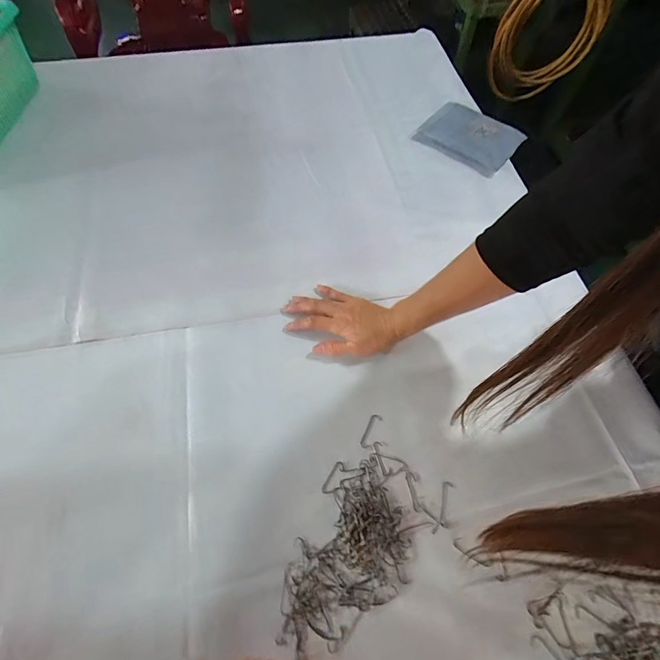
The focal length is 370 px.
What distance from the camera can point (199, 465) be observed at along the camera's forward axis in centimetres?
43.4

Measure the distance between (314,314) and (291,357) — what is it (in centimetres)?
6.4

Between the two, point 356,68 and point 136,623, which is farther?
point 356,68

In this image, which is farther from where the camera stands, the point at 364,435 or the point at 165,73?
the point at 165,73

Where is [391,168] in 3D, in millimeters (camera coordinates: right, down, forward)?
(112, -296, 683)

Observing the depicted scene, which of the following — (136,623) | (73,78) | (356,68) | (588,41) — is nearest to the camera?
(136,623)

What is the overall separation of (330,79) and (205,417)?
0.789 meters

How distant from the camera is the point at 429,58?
83.4 cm

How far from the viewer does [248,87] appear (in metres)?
0.770

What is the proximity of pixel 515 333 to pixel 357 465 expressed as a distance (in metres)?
0.275

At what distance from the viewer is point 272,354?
19.61 inches

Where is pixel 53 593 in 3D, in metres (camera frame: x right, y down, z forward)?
(-0.274, 0.261, 0.370)

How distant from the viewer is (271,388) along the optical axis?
48.2 centimetres

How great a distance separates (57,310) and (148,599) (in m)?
0.391

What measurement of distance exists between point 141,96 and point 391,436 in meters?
0.781

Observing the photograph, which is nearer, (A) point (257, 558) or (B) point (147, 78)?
(A) point (257, 558)

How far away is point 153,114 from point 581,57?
145.8 cm

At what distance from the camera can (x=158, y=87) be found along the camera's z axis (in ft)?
2.418

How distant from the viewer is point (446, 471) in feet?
1.411

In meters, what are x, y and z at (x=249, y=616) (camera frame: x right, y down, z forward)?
(-0.078, 0.277, 0.360)

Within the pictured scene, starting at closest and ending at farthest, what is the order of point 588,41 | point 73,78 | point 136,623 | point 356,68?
point 136,623 → point 73,78 → point 356,68 → point 588,41

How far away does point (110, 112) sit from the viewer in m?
0.707

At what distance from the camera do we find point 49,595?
0.369 m
